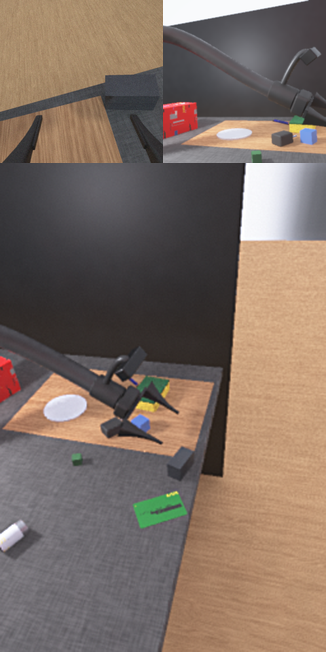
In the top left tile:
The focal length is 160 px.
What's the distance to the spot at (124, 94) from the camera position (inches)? about 6.9 in
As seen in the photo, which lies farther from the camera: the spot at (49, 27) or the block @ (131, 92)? the spot at (49, 27)
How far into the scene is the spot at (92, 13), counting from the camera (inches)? about 59.3 in
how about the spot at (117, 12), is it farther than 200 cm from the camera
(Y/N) N
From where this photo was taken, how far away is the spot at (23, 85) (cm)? about 113.6 cm
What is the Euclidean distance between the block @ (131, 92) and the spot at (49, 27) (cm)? about 146.1 cm
